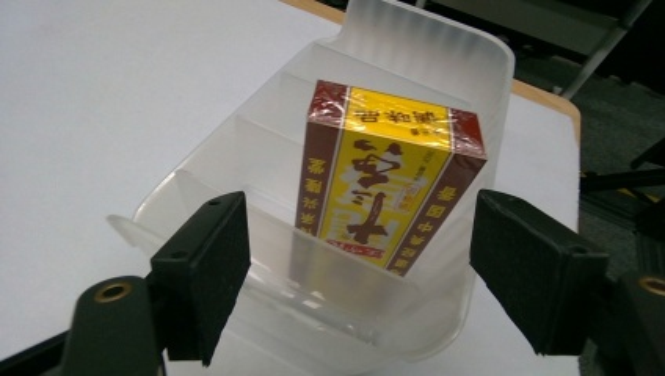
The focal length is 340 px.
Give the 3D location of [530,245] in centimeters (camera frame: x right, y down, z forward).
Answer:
(4.2, 1.2, 7.1)

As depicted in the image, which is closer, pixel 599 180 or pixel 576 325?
pixel 576 325

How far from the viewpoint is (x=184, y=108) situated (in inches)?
11.05

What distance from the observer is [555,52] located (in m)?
1.771

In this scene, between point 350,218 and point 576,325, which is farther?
point 350,218

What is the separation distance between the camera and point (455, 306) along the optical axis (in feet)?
0.384

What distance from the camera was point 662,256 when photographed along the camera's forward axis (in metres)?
1.130

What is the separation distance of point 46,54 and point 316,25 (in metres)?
0.260

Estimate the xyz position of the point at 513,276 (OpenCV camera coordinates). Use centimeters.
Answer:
(4.1, 2.0, 7.7)

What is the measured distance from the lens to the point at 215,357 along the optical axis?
6.99 inches

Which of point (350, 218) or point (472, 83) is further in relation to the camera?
point (472, 83)

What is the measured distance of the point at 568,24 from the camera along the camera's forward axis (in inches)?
54.62

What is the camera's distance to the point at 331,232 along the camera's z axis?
6.09 inches

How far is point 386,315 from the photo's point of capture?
169 mm

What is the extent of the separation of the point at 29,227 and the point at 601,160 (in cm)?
178.0

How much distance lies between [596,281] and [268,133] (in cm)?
15.9

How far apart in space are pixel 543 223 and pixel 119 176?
0.820ft

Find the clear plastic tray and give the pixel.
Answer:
(439,71)
